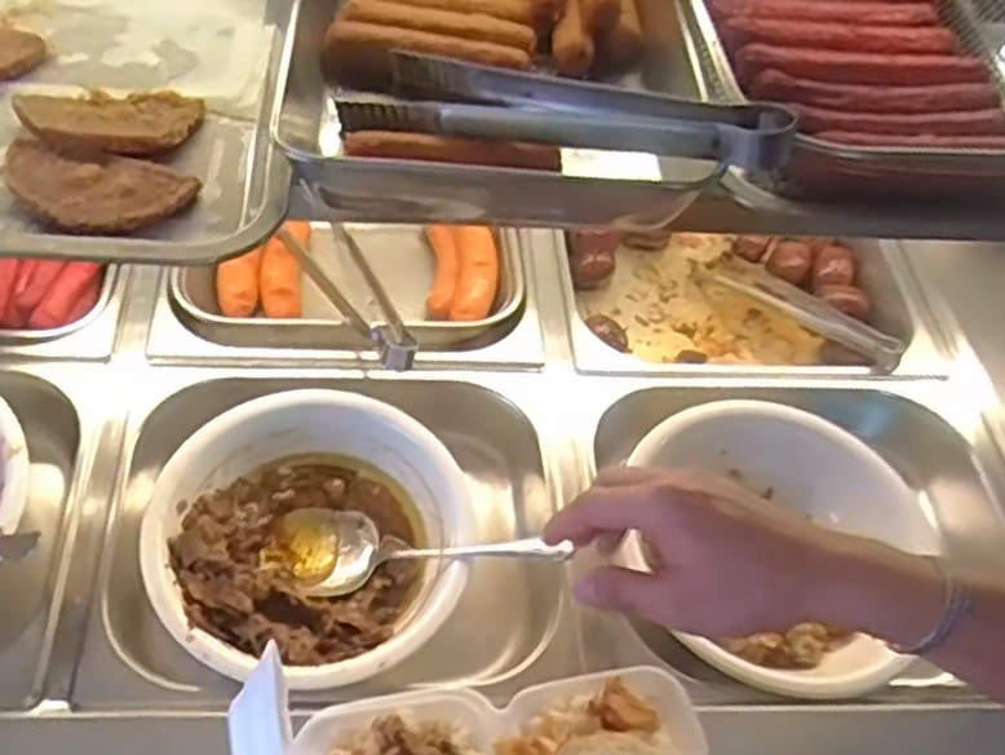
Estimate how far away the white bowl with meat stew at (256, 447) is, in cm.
64.7
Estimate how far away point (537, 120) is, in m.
0.42
